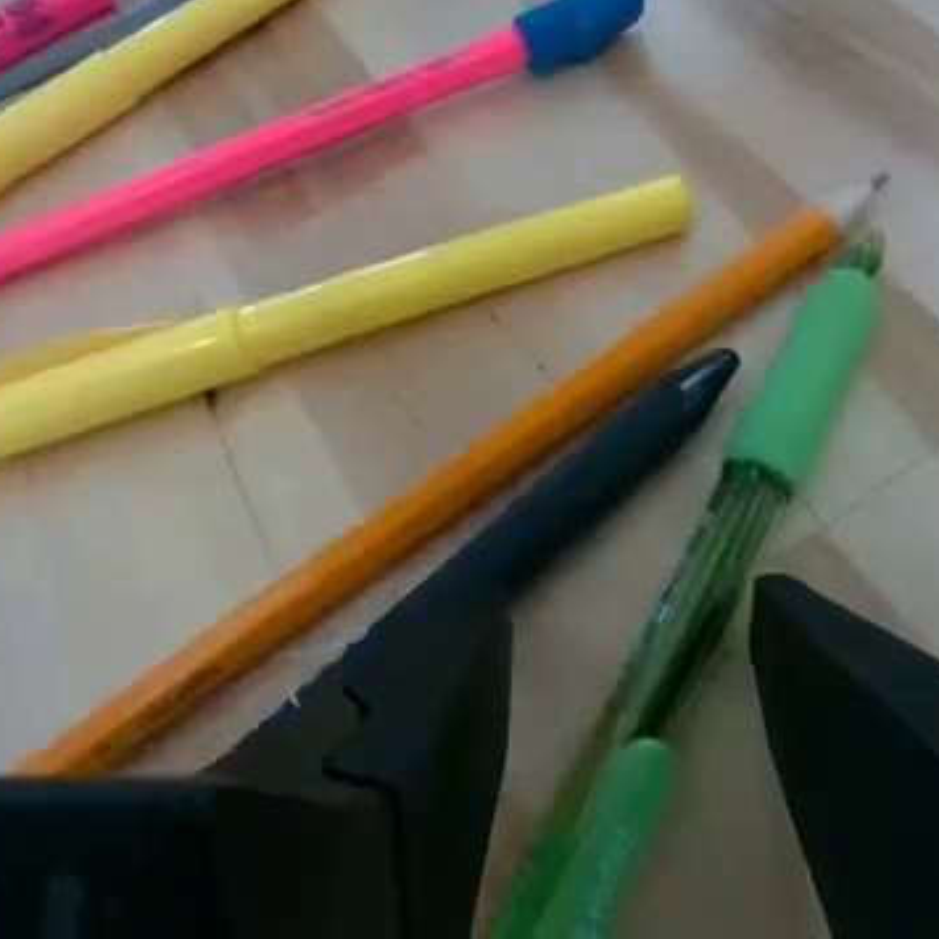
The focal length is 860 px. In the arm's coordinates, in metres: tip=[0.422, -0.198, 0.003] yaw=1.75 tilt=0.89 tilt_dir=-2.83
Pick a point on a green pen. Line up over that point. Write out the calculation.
Green pen: pixel (726, 520)
Where the gripper would land: (641, 631)
Offset right in the picture ≈ 0.013 m
Offset up in the picture ≈ 0.014 m
Picture right, in the arm's axes = (cos(yaw), sin(yaw)) = (cos(1.75), sin(1.75)) = (-0.178, 0.984)
Picture up, in the arm's axes = (-sin(yaw), cos(yaw)) = (-0.984, -0.178)
Move = offset right · picture right + offset up · picture up = 0.013 · (-0.178, 0.984) + 0.014 · (-0.984, -0.178) = (-0.016, 0.010) m
New position = tip + move = (0.422, -0.198) + (-0.016, 0.010) = (0.406, -0.188) m
Distance to move = √((-0.016)² + 0.010²) = 0.019 m
Lined up already (within 0.02 m)? 0.019 < 0.02, so yes
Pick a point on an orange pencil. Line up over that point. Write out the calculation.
Orange pencil: pixel (478, 478)
Where the gripper would land: (641, 631)
Offset right in the picture ≈ -0.022 m
Offset up in the picture ≈ 0.023 m
Picture right, in the arm's axes = (cos(yaw), sin(yaw)) = (cos(1.75), sin(1.75)) = (-0.178, 0.984)
Picture up, in the arm's axes = (-sin(yaw), cos(yaw)) = (-0.984, -0.178)
Move = offset right · picture right + offset up · picture up = -0.022 · (-0.178, 0.984) + 0.023 · (-0.984, -0.178) = (-0.019, -0.026) m
New position = tip + move = (0.422, -0.198) + (-0.019, -0.026) = (0.403, -0.224) m
Distance to move = √((-0.019)² + (-0.026)²) = 0.032 m
Lined up already (within 0.02 m)? 0.032 ≥ 0.02, so no
